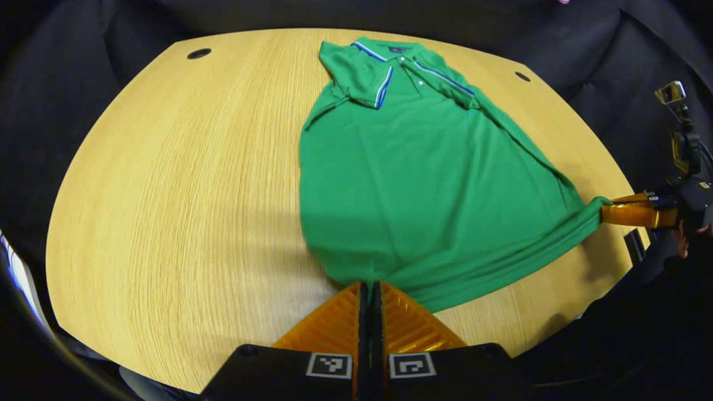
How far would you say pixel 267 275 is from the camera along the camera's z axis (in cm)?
17.8

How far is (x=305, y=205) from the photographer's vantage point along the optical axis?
8.41 inches

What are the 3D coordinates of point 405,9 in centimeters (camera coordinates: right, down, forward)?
(11.3, -54.0, 44.7)

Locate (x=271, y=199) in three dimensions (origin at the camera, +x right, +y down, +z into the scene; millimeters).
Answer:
(-76, -1, 215)

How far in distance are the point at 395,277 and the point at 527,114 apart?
0.439 m

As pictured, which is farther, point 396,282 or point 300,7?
point 300,7

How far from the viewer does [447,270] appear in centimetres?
18.9

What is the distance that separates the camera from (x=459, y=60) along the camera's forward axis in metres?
0.479

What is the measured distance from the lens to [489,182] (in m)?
0.252

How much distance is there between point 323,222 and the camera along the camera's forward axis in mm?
207

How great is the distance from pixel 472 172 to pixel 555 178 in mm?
149

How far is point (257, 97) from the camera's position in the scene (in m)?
0.296

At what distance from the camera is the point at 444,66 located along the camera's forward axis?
0.400 m

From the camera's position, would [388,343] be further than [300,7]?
No

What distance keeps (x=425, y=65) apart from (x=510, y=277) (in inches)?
15.89

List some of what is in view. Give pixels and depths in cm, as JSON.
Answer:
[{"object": "green polo shirt", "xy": [413, 181], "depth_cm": 24.3}, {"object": "wooden table", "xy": [184, 196], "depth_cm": 20.2}]

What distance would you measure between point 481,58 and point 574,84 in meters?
0.538

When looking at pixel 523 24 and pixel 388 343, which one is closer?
pixel 388 343
